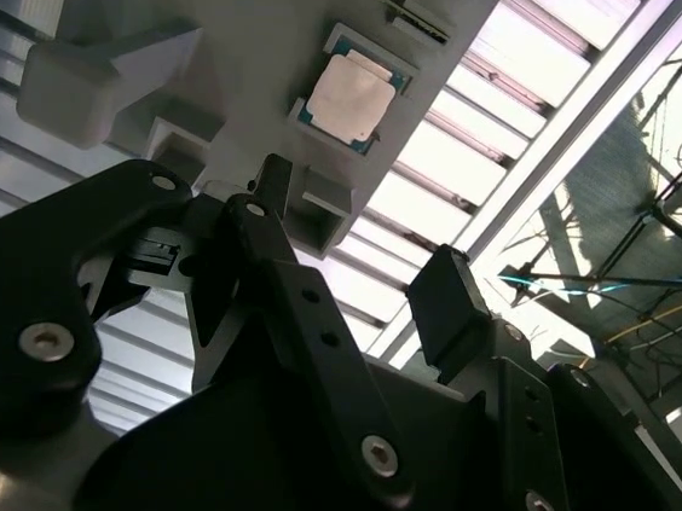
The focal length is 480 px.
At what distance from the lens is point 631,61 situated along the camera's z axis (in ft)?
0.95

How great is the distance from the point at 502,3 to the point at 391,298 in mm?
216

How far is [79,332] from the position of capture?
0.205 ft

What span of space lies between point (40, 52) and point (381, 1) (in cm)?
18.4

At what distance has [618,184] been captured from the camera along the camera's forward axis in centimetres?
121.6

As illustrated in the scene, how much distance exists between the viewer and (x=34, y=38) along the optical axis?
0.28 meters

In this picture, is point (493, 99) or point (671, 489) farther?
point (493, 99)

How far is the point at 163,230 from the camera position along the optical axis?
0.10 m

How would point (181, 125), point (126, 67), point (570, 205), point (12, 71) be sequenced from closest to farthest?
1. point (126, 67)
2. point (181, 125)
3. point (12, 71)
4. point (570, 205)

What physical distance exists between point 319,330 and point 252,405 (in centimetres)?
1.6

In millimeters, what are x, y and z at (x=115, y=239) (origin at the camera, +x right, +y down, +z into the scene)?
(-41, -3, 85)

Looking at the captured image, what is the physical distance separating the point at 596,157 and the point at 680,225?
31.6cm

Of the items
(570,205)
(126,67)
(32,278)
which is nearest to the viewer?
(32,278)

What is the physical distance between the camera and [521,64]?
0.29 m

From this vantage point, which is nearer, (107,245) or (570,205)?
(107,245)

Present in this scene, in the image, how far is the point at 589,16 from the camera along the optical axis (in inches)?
10.91

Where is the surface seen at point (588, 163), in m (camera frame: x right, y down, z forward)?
(0.613, -0.228, 1.189)

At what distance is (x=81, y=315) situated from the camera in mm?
65

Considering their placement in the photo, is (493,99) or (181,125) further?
(493,99)

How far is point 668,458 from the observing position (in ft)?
3.76

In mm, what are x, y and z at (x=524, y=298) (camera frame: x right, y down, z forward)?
(506, 120, 1335)

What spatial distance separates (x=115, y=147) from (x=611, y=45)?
321 millimetres

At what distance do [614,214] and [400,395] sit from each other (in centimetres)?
137.4
